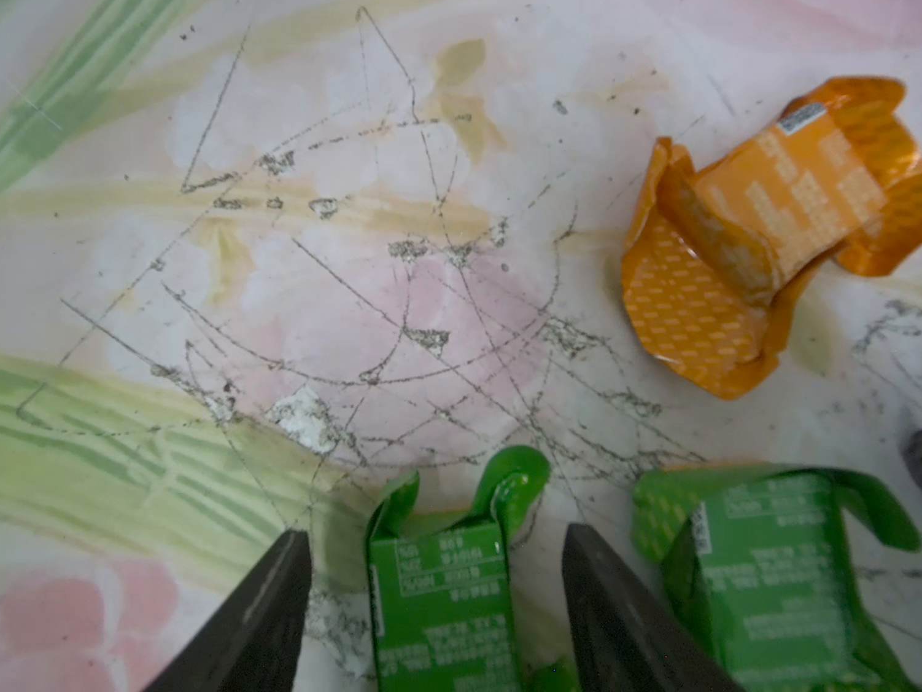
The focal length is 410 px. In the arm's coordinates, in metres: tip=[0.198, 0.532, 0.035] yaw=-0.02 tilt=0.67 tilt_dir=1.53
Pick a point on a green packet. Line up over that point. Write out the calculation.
Green packet: at (759, 577)
Where the gripper would land: (435, 552)
Gap right in the picture ≈ 0.072 m
Gap up in the picture ≈ -0.004 m
Picture right, in the arm's axes = (cos(yaw), sin(yaw)) = (cos(-0.02), sin(-0.02)) = (1.000, -0.020)
Picture up, in the arm's axes = (-sin(yaw), cos(yaw)) = (0.020, 1.000)
Move = gap right × picture right + gap up × picture up = 0.072 × (1.000, -0.020) + (-0.004) × (0.020, 1.000) = (0.072, -0.005) m
Target = tip + move = (0.198, 0.532) + (0.072, -0.005) = (0.270, 0.527) m
Length of the move = √(0.072² + (-0.005)²) = 0.072 m
Lined up before the move (within 0.02 m)? 0.072 ≥ 0.02, so no
